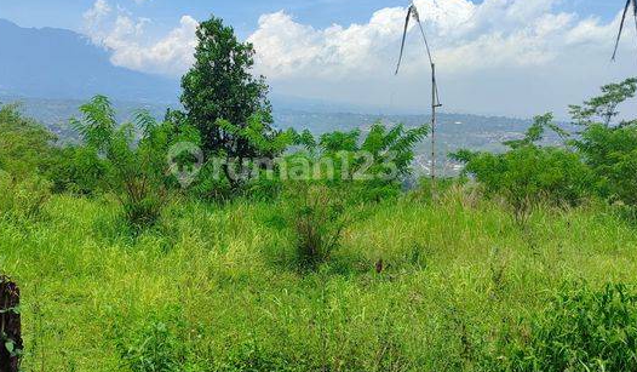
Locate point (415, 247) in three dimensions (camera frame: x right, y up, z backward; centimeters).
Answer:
(120, -76, -655)

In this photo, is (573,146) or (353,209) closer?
(353,209)

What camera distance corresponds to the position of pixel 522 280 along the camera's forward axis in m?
5.01

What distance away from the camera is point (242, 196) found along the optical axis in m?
9.05

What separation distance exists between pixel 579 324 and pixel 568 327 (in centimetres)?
8

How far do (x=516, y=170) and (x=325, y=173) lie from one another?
3.45 meters

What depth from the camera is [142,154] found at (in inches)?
267

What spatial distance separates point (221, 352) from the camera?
11.3 ft

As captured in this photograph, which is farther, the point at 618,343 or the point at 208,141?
the point at 208,141

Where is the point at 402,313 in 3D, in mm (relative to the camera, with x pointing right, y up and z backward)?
(667, -1015, -4256)

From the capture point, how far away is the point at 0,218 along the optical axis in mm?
6214

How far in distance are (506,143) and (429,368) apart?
29.9 feet

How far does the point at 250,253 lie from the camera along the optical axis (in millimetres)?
6000

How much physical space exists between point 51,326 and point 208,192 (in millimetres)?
5282

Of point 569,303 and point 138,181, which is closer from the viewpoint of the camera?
point 569,303

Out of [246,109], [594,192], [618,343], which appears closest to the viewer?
[618,343]

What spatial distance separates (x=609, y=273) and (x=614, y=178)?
3.67 m

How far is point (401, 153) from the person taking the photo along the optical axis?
22.5 ft

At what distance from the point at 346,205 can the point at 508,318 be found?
95.8 inches

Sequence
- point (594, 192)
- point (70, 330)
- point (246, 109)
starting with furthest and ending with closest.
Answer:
1. point (246, 109)
2. point (594, 192)
3. point (70, 330)

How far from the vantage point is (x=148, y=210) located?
6.80 meters

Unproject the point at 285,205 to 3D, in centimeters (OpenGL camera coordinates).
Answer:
(-40, -23, -615)

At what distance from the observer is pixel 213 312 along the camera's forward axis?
4.24 meters
